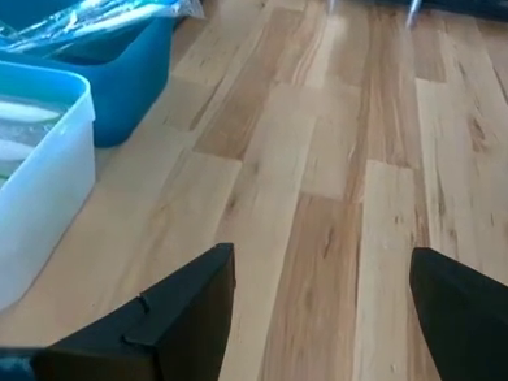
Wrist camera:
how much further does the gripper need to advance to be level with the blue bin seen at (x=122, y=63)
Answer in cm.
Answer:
17.6 cm in the pointing direction.
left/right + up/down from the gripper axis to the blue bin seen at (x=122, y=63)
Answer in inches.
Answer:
Shift 4.4 in to the left and 1.8 in up.
